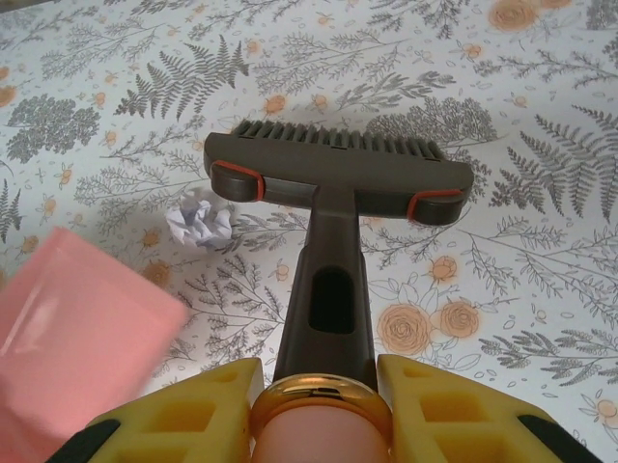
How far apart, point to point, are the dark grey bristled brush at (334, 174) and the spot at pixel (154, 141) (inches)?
11.1
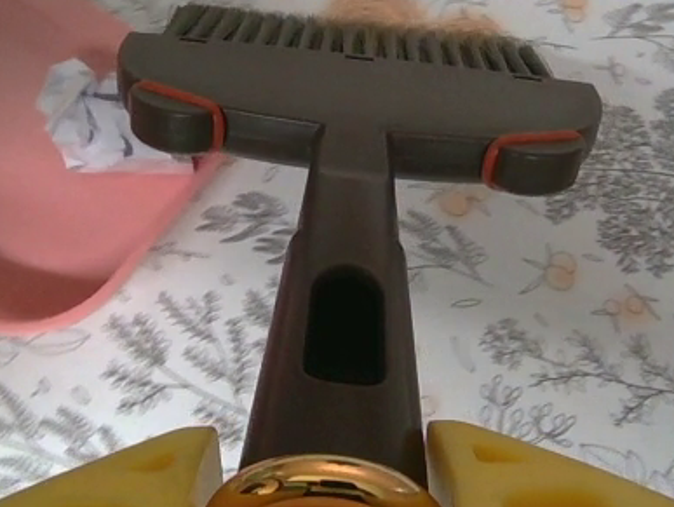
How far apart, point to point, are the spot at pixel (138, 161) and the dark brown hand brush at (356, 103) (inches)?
4.0
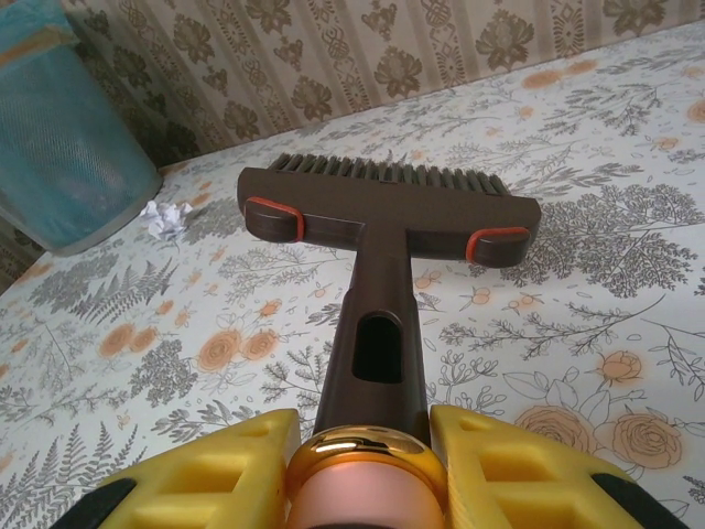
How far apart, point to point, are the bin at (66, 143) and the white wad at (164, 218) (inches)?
7.1
